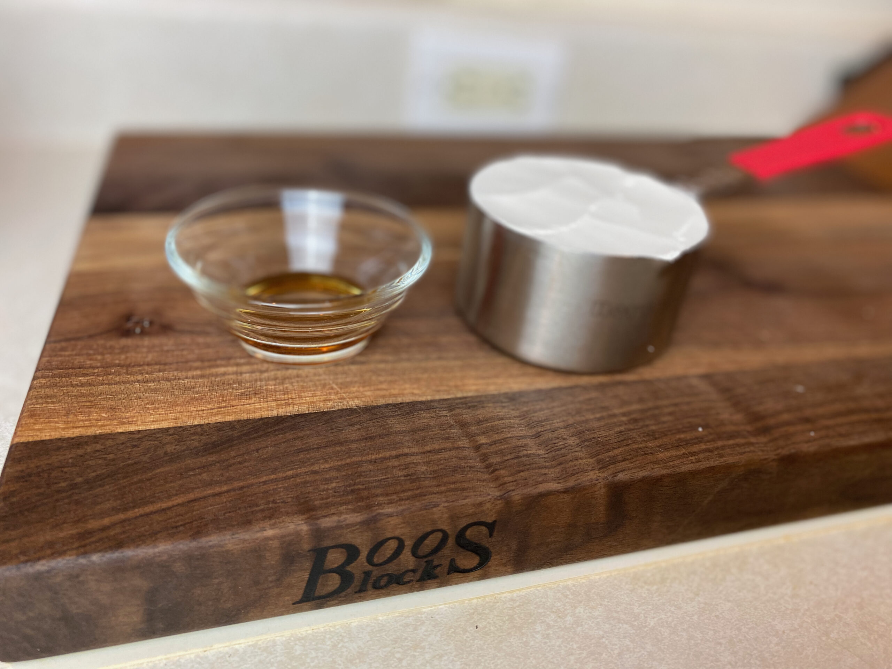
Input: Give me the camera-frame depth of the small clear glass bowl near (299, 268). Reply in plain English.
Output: It's roughly 40.6 cm from the lens.
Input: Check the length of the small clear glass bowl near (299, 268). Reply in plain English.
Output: Somewhere around 8.9 cm.
